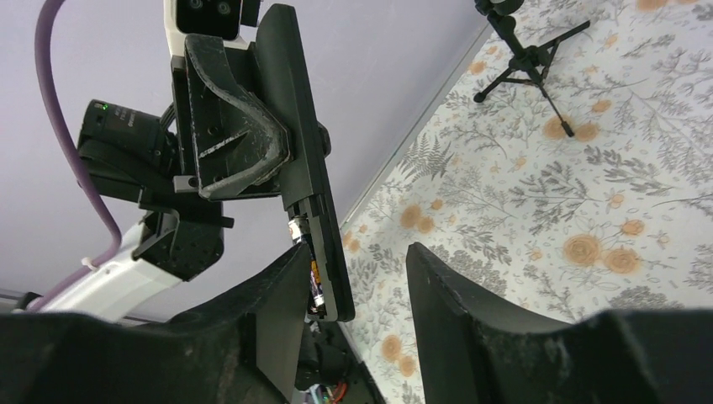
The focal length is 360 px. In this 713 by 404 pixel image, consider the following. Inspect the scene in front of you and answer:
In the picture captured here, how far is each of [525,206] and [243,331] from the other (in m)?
0.491

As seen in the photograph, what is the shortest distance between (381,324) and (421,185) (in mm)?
248

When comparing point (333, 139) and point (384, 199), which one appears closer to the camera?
point (384, 199)

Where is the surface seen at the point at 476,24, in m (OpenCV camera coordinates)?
(0.243, -0.378, 0.754)

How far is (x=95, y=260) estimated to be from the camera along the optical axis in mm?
345

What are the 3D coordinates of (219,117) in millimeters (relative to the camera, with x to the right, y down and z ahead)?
(-85, -54, 219)

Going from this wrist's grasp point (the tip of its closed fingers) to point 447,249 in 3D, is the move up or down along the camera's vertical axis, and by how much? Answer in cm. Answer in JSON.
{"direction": "down", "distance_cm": 4.8}

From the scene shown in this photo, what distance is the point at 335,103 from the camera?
719mm

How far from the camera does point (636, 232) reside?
389mm

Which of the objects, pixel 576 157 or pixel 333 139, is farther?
pixel 333 139

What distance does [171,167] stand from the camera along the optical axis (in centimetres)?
29.3

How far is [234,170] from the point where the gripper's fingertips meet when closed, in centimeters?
10.0

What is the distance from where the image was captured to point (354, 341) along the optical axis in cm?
62.2

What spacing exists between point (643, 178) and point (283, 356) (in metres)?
0.460

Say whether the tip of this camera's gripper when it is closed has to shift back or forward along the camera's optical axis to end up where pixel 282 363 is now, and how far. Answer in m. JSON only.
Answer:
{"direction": "back", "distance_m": 0.052}

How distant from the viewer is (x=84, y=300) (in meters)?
0.341

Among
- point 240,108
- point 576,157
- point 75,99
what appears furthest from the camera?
point 75,99

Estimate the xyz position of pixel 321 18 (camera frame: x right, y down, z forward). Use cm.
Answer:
(-6.7, -32.8, 63.5)

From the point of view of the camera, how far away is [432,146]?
0.672m

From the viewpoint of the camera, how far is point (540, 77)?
20.50 inches

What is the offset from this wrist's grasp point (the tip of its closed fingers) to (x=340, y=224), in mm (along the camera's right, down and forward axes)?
(-44, 23, 671)

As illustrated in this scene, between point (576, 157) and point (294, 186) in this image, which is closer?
point (294, 186)

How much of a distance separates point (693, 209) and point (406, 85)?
1.753ft

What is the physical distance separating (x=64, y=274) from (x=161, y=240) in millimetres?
520

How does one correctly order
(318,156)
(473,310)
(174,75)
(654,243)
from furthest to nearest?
1. (654,243)
2. (174,75)
3. (318,156)
4. (473,310)

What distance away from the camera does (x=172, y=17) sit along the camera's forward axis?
23.4 cm

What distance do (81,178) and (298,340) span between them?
0.771 ft
